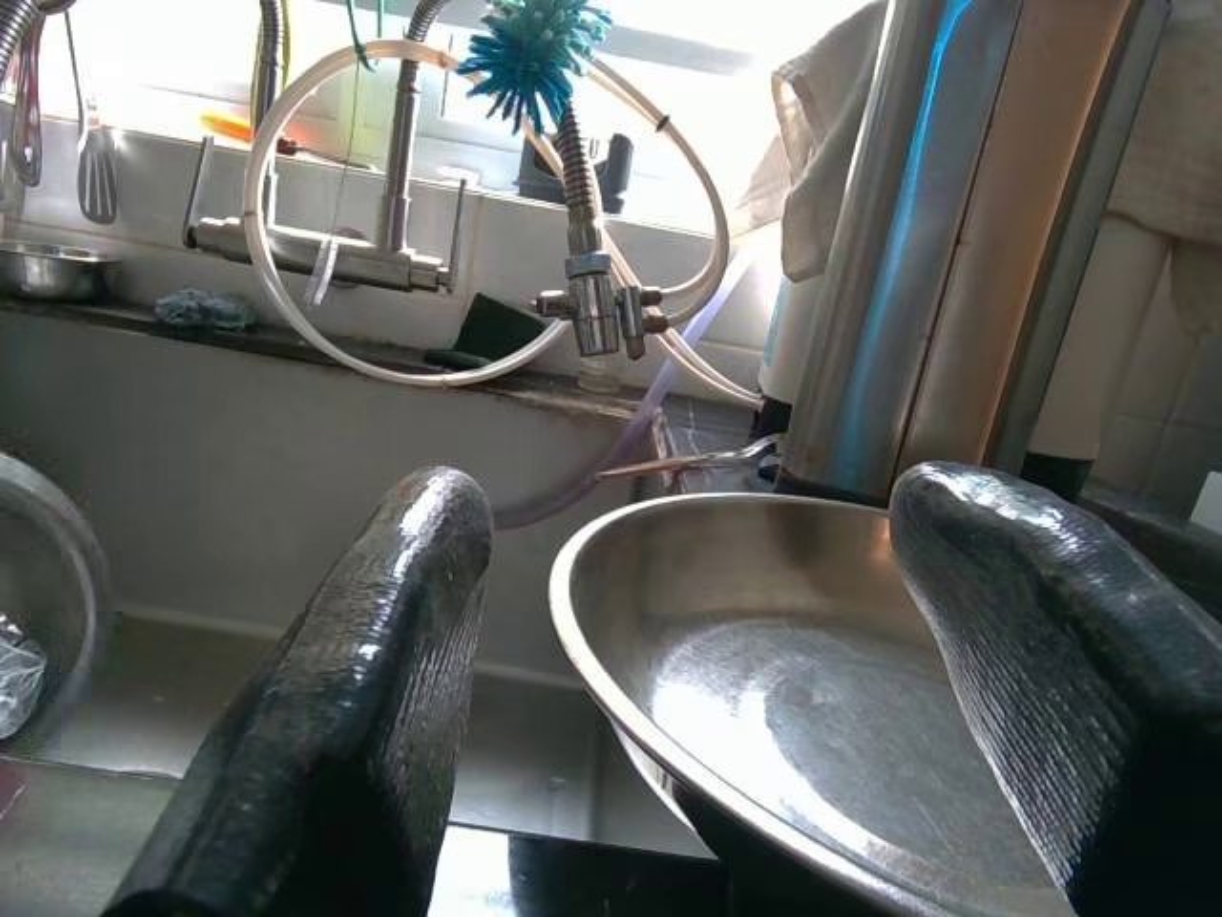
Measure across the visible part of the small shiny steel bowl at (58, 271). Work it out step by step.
True span ≈ 3.9 cm
Edges: (56, 298), (60, 247)
Span in pixels = √((60 - 56)² + (298 - 247)²) = 51 px
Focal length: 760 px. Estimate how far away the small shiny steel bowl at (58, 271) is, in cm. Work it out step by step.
Depth = focal length · true span / span in pixels = 760 · 3.9 / 51 = 58.1 cm
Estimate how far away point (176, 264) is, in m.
0.573
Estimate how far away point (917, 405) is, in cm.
35.2
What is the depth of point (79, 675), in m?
0.283
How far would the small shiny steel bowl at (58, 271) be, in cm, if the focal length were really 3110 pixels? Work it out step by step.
Depth = focal length · true span / span in pixels = 3110 · 3.9 / 51 = 237.8 cm
